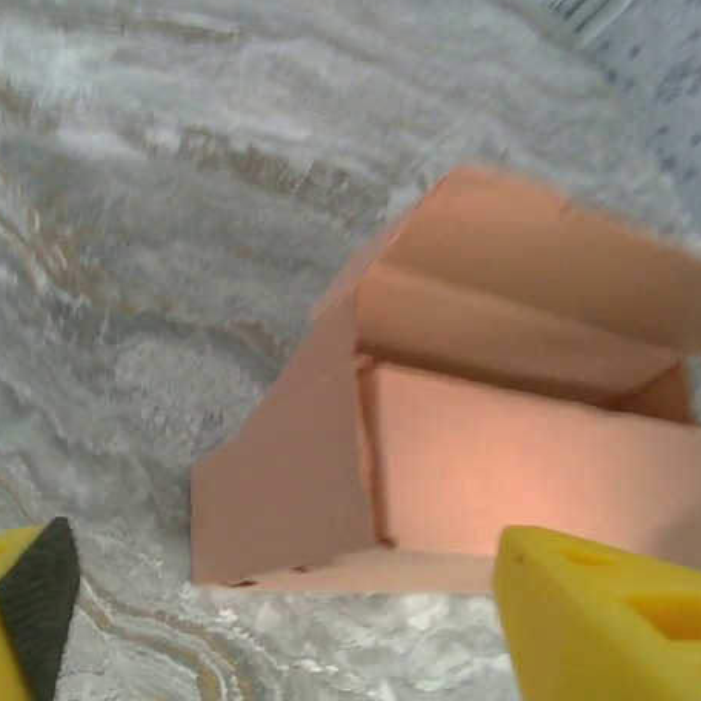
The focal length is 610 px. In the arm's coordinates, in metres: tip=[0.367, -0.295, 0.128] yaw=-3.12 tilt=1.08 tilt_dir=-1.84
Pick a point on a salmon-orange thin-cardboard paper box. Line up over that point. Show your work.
Salmon-orange thin-cardboard paper box: pixel (481, 286)
Where the gripper would land: (102, 626)
Gap right in the image ≈ 0.063 m
Gap up in the image ≈ 0.077 m
Image right, in the arm's axes = (cos(yaw), sin(yaw)) = (cos(-3.12), sin(-3.12)) = (-1.000, -0.022)
Image up, in the arm's axes = (-sin(yaw), cos(yaw)) = (0.022, -1.000)
Move = gap right * image right + gap up * image up = 0.063 * (-1.000, -0.022) + 0.077 * (0.022, -1.000) = (-0.061, -0.078) m
New position = tip + move = (0.367, -0.295) + (-0.061, -0.078) = (0.306, -0.373) m
Length of the move = sqrt((-0.061)^2 + (-0.078)^2) = 0.099 m
Lined up before the move (within 0.02 m)? 0.099 >= 0.02, so no
